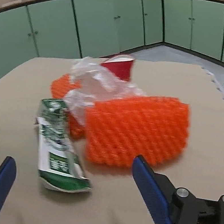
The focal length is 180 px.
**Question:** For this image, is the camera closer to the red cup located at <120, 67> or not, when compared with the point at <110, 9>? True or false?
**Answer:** true

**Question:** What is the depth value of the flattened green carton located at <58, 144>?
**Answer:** 19cm

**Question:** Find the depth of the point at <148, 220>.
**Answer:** 14cm

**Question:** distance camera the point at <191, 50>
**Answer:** 208cm

